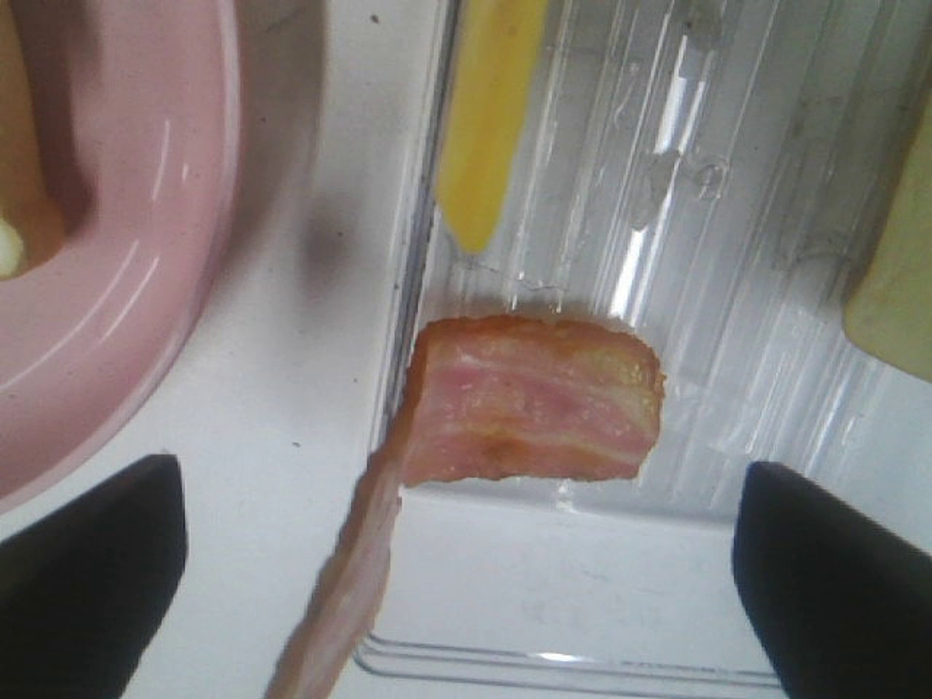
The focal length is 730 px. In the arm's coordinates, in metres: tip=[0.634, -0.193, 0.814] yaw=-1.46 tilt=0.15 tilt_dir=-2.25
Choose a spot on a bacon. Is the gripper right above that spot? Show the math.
Bacon: pixel (510, 393)
Where the gripper would land: (438, 355)
Gap right in the picture ≈ 0.018 m
Gap up in the picture ≈ -0.013 m
Picture right, in the arm's axes = (cos(yaw), sin(yaw)) = (cos(-1.46), sin(-1.46)) = (0.111, -0.994)
Picture up, in the arm's axes = (-sin(yaw), cos(yaw)) = (0.994, 0.111)
Move = gap right · picture right + gap up · picture up = 0.018 · (0.111, -0.994) + (-0.013) · (0.994, 0.111) = (-0.011, -0.019) m
Goal = tip + move = (0.634, -0.193) + (-0.011, -0.019) = (0.623, -0.212) m
Distance to move = √((-0.011)² + (-0.019)²) = 0.022 m
Lined up (within 0.02 m)? 0.022 ≥ 0.02, so no
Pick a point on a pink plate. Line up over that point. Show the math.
Pink plate: pixel (134, 79)
Where the gripper would land: (438, 355)
Gap right in the picture ≈ -0.060 m
Gap up in the picture ≈ 0.058 m
Picture right, in the arm's axes = (cos(yaw), sin(yaw)) = (cos(-1.46), sin(-1.46)) = (0.111, -0.994)
Picture up, in the arm's axes = (-sin(yaw), cos(yaw)) = (0.994, 0.111)
Move = gap right · picture right + gap up · picture up = -0.060 · (0.111, -0.994) + 0.058 · (0.994, 0.111) = (0.051, 0.066) m
Goal = tip + move = (0.634, -0.193) + (0.051, 0.066) = (0.685, -0.127) m
Distance to move = √(0.051² + 0.066²) = 0.083 m
Lined up before the move (within 0.02 m)? 0.083 ≥ 0.02, so no
